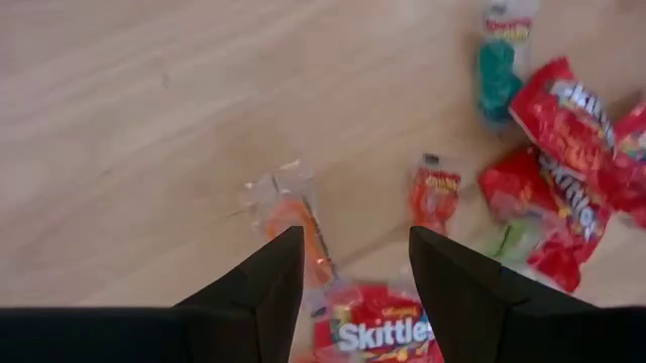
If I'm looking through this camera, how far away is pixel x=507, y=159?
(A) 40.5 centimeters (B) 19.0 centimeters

(B) 19.0 centimeters

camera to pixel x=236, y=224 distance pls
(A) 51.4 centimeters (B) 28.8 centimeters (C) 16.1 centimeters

(C) 16.1 centimeters

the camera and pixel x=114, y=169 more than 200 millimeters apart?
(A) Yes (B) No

(B) No

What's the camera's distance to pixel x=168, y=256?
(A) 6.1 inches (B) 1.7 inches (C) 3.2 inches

(A) 6.1 inches

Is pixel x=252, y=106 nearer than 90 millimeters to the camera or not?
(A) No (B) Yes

(A) No

